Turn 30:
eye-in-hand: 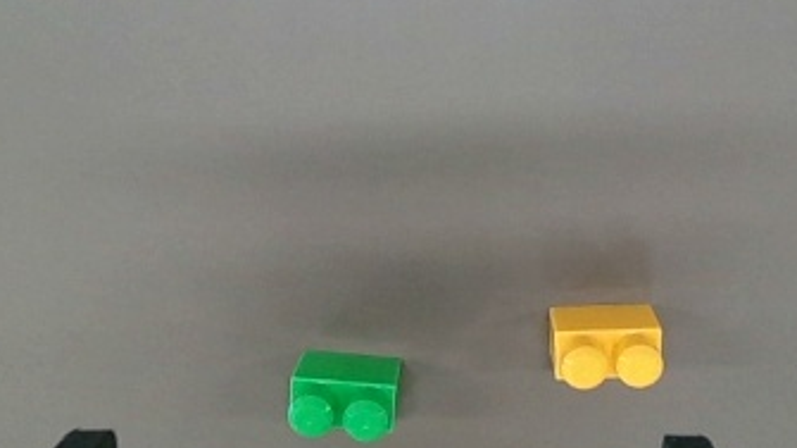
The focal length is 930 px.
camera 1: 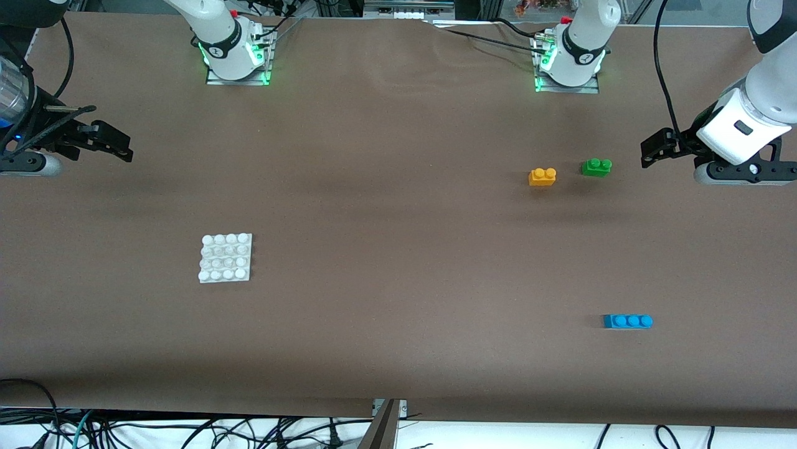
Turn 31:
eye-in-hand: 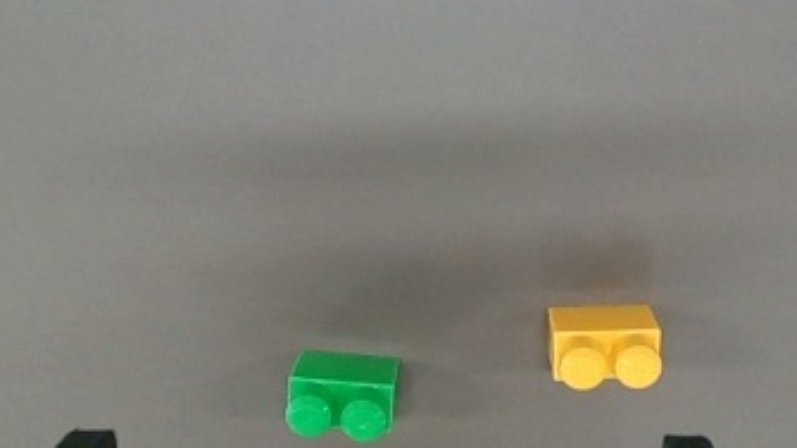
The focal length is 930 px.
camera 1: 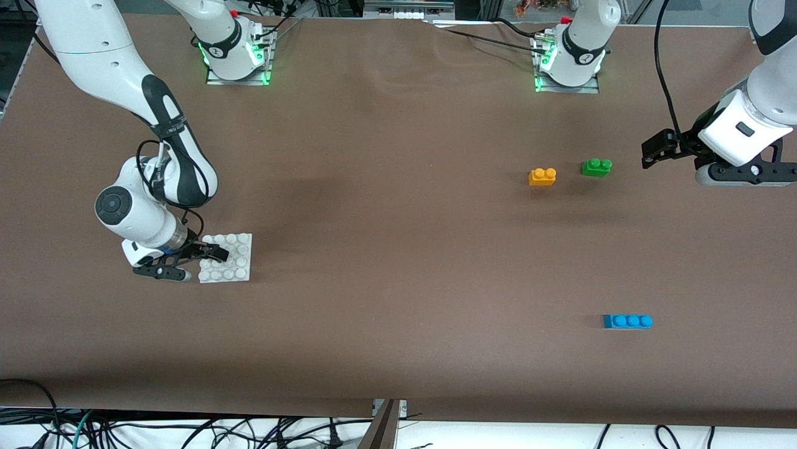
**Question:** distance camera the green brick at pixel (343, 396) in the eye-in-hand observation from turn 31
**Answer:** 534 mm.

